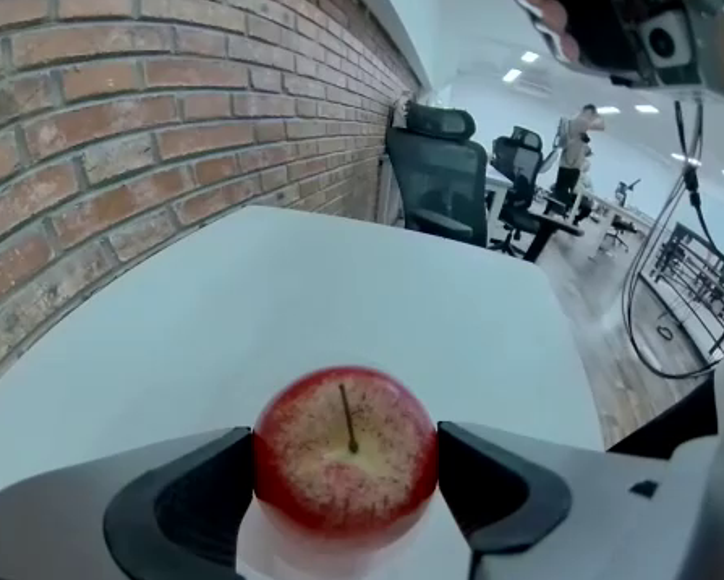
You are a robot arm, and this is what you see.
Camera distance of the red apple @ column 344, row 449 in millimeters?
63
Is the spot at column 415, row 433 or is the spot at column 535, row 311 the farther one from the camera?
spot at column 535, row 311
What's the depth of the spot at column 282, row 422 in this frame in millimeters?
67
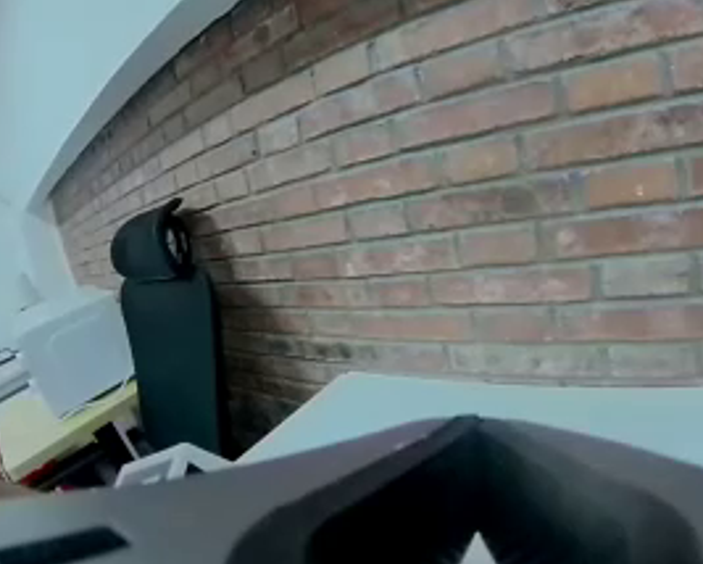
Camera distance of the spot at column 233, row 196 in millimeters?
821
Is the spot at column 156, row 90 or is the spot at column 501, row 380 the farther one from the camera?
spot at column 156, row 90
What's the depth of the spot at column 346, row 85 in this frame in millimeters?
549
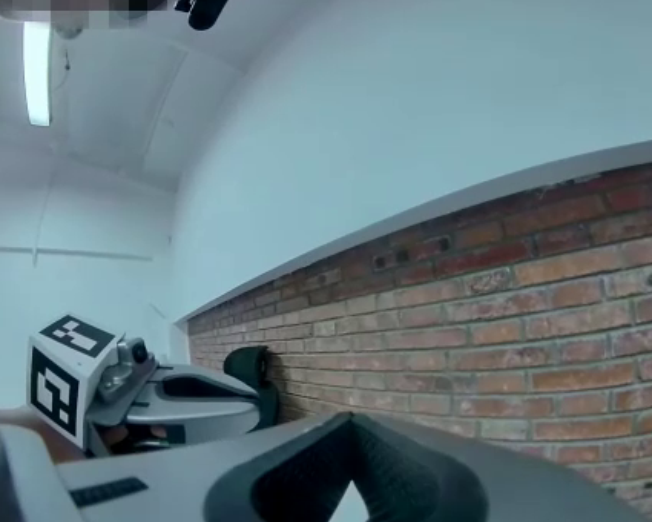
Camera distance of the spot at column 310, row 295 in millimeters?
841
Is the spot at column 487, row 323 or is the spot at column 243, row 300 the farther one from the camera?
spot at column 243, row 300
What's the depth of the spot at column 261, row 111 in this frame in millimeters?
1083
